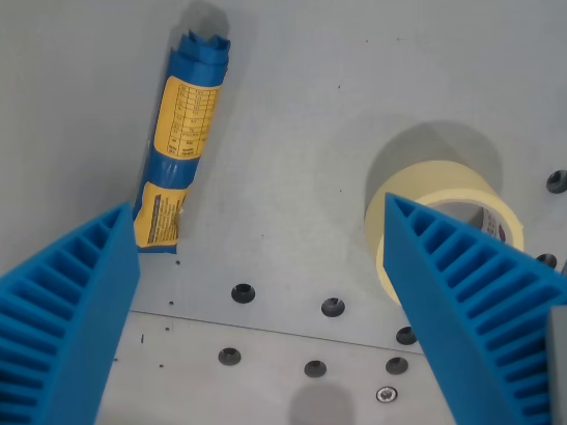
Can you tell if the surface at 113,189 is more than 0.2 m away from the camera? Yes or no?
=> Yes
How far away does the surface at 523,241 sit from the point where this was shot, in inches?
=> 18 in
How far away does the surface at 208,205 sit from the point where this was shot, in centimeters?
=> 43 cm
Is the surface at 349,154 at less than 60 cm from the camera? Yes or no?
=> Yes
